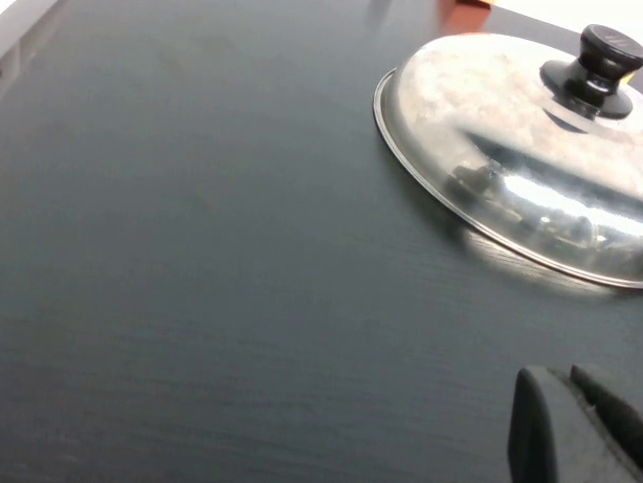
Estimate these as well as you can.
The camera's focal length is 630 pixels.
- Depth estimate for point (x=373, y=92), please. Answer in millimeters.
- roughly 413 millimeters
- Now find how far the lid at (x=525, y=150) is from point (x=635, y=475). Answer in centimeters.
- roughly 26.8 centimeters
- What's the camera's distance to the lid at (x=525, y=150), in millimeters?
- roughly 325 millimeters
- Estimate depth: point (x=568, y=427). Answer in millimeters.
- roughly 87 millimeters
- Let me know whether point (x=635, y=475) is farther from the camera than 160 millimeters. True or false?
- false
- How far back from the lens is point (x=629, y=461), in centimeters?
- roughly 8.1 centimeters
